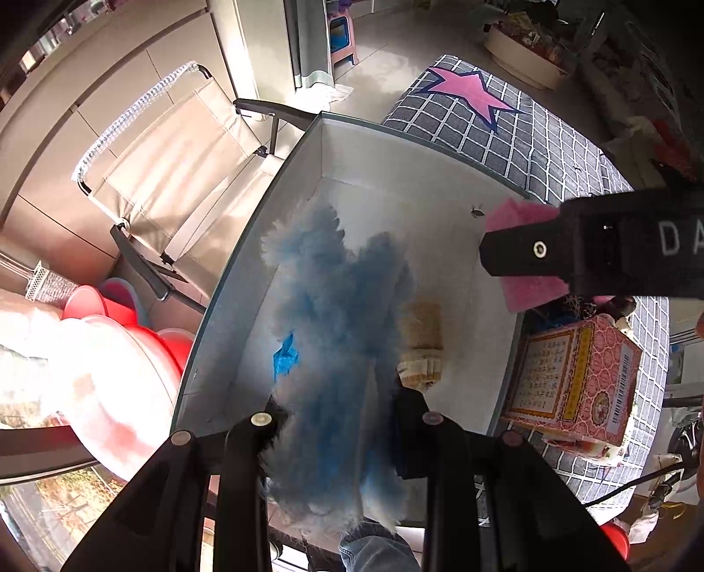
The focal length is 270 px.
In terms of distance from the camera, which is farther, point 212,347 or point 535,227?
point 212,347

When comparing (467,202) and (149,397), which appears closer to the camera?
(467,202)

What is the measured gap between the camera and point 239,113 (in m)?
0.532

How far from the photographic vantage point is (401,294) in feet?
0.345

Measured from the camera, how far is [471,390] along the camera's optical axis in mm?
195

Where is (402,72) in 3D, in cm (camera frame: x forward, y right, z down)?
(113.3, 33.3, -132.6)

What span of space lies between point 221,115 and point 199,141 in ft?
0.294

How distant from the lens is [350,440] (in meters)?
0.076

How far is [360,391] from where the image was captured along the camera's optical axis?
85mm

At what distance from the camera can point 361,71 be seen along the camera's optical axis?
3.702 ft

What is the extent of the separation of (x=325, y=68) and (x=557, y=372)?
4.866 ft

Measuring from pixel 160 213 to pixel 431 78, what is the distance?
0.649 metres

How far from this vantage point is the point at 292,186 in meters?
0.210

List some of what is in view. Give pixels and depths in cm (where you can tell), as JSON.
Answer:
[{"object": "blue scrap", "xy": [285, 359]}, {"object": "white box", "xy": [396, 185], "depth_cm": 26.3}, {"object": "checked mat", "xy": [528, 131], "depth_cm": 34.0}, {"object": "blue fluffy duster", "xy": [334, 317], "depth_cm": 9.5}]

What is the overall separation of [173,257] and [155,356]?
0.296 m

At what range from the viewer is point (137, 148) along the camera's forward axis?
0.387 meters

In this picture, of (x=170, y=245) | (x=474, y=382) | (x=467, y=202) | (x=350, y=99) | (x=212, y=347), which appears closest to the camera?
(x=212, y=347)

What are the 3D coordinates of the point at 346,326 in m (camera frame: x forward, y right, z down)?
(0.094, 0.000, 0.009)
